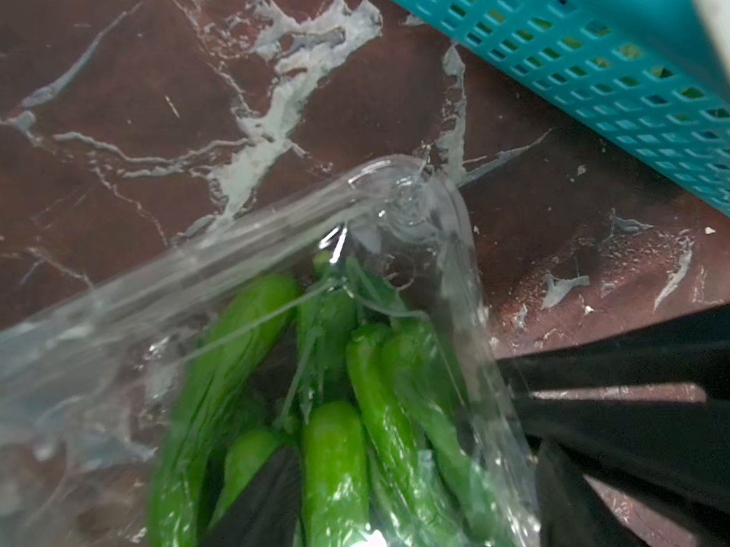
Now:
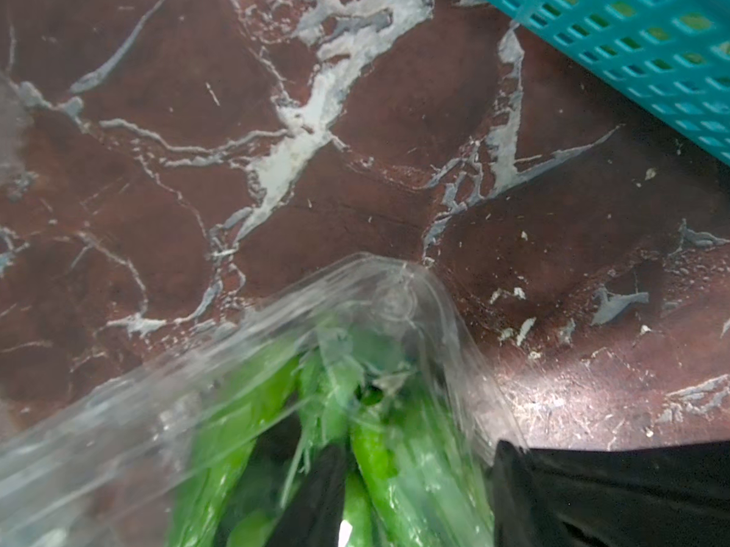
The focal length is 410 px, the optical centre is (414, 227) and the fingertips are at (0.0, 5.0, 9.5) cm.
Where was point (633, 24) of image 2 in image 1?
[551, 35]
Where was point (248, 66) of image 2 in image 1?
[208, 79]
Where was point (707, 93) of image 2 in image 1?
[617, 93]
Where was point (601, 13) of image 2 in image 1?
[524, 28]
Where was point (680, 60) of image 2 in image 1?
[591, 64]
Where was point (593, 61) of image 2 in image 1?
[523, 74]
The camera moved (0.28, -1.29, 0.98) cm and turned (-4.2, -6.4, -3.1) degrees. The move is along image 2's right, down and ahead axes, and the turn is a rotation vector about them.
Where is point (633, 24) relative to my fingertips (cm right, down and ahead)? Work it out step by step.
Same point in image 1: (551, 35)
Lens distortion: small, but non-square pixels can throw off triangulation
Depth by eye ≈ 10.7 cm
Right of the camera ≈ 5.7 cm
Down from the camera ≈ -5.0 cm
Offset = (right, down, depth) - fingertips = (5.7, -5.0, 10.7) - (0.0, 5.0, 9.5) = (5.7, -10.0, 1.2) cm
Between the fingers? no
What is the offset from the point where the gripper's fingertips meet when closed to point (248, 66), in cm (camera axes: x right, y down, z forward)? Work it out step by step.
Same point in image 1: (208, 79)
Lens distortion: small
With the camera's turn undone = (208, 79) rotated by (4.2, 6.4, 3.1) degrees = (266, 42)
Parallax in y = 42 - 66 = -24 px
Pixels from centre = 42 - 227 = -185 px
Depth = (focal length × move down - pixels from centre × move ahead) / parallax = (410 × (-1.29) - (-185) × 0.98) / (-24) = (-528.9 - (-181.3)) / (-24) = -347.6 / (-24) = 14.5 cm
Right of the camera ≈ -5.9 cm
Down from the camera ≈ -5.3 cm
Offset = (right, down, depth) - fingertips = (-5.9, -5.3, 14.5) - (0.0, 5.0, 9.5) = (-5.9, -10.3, 5.0) cm
Between the fingers? no
